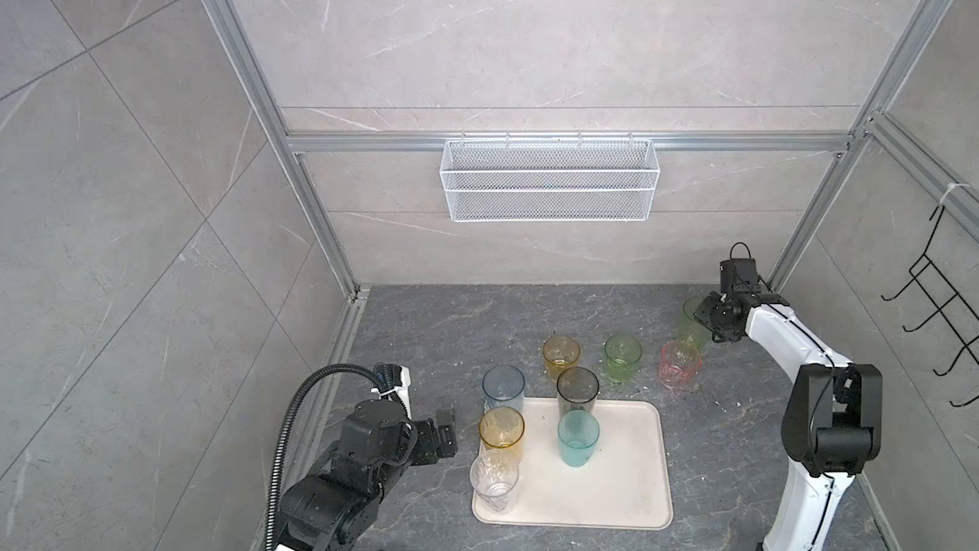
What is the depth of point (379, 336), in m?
1.129
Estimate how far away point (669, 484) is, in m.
0.869
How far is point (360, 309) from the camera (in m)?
1.211
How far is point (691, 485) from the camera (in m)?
0.884
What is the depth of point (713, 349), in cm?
110.5
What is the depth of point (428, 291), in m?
1.236
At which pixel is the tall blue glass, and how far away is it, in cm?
(504, 380), 87.4 cm
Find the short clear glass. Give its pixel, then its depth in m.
(493, 484), 0.879 m
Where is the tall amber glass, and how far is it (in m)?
(505, 425), 0.864 m
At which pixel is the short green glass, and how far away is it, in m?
(621, 355), 1.046 m
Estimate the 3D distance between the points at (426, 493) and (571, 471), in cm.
29.0
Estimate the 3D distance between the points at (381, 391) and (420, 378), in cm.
47.7
